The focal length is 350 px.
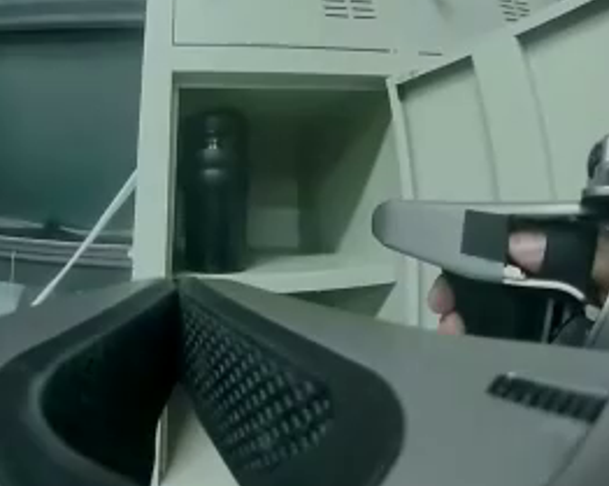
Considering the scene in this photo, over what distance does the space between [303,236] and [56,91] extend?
3.317 ft

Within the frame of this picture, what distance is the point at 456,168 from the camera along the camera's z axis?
0.374 m

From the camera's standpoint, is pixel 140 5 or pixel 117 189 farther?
pixel 117 189

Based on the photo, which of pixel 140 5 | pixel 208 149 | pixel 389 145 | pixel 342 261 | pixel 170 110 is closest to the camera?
pixel 170 110

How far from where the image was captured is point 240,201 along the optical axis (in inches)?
17.12

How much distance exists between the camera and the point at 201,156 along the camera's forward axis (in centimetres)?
40.0

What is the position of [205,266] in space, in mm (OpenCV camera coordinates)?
(-114, 31, 422)

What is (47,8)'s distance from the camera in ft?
2.602

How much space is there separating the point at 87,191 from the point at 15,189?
0.307 metres

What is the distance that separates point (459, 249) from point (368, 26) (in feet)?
1.150

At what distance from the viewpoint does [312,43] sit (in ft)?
1.187

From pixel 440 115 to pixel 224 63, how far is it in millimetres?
240

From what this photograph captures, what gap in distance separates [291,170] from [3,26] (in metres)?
1.146

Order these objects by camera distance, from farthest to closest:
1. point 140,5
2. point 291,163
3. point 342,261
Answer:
point 140,5 > point 291,163 > point 342,261

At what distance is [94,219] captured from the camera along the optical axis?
1140mm

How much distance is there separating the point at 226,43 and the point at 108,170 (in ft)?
3.219

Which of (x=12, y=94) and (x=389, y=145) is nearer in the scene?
(x=389, y=145)

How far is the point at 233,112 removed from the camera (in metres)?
0.419

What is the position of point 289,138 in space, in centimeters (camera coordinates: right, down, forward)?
(-2.7, -22.8, 77.9)

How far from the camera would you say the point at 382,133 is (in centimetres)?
46.7

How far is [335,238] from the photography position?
636 mm

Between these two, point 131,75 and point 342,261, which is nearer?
point 342,261

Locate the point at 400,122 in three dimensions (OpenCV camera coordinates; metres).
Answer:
(0.112, -0.127, 0.393)
